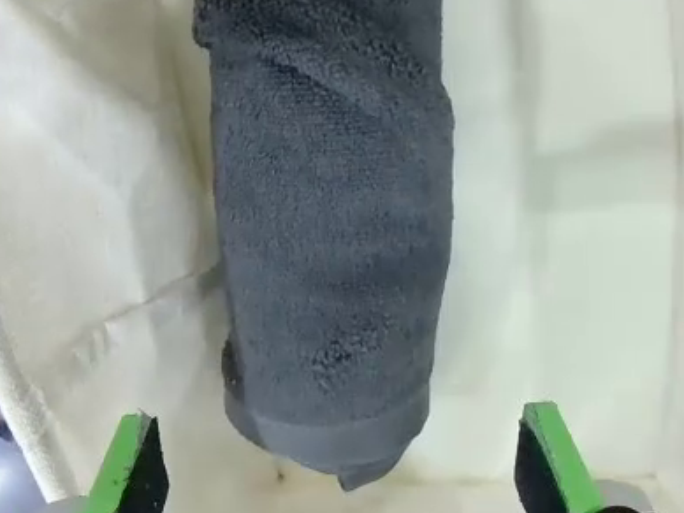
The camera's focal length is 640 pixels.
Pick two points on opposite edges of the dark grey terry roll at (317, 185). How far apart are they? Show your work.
Physical size ≈ 7.4 cm
Opposite edges: (216, 193), (451, 176)
Apparent size = √((451 - 216)² + (193 - 176)²) = 236 px
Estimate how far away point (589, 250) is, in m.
0.242
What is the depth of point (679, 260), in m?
0.230
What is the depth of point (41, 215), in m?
0.184
